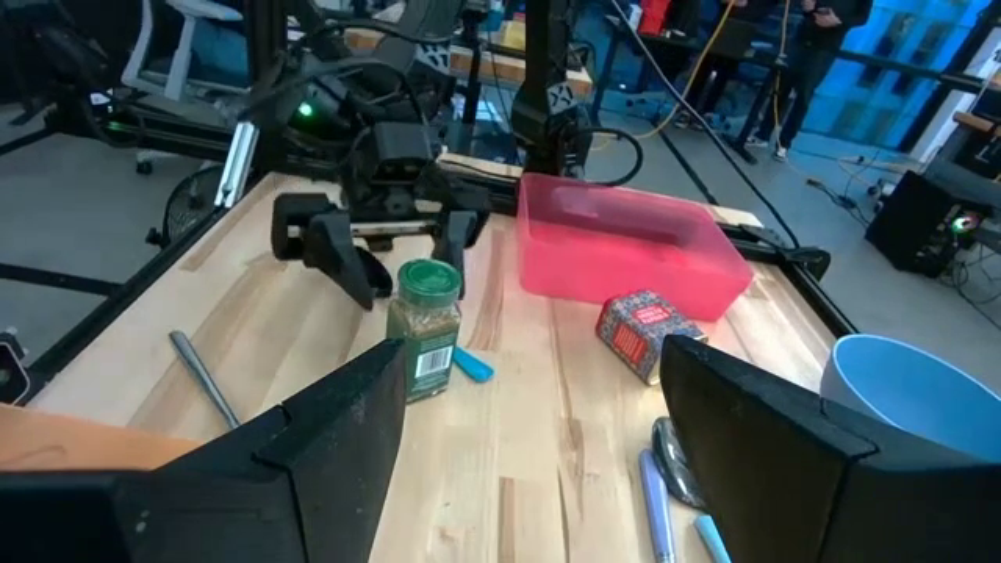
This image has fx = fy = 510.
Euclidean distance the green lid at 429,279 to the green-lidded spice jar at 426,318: 2.7 cm.
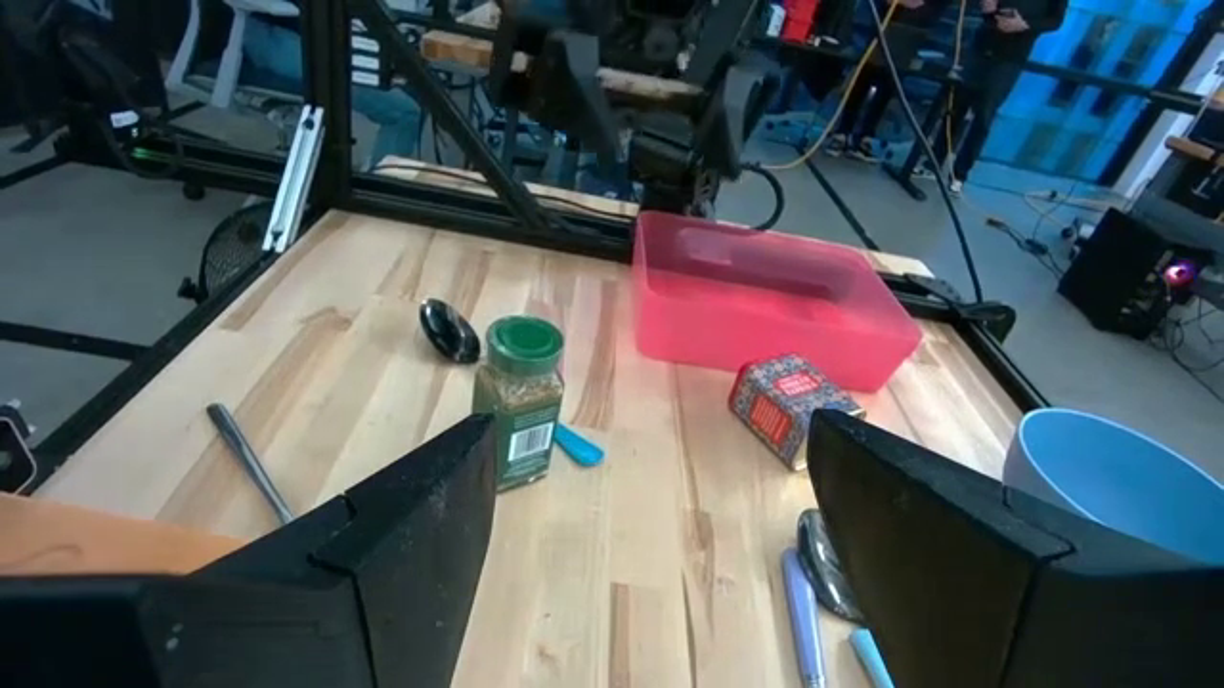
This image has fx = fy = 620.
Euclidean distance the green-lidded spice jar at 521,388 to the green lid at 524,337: 3.4 cm.
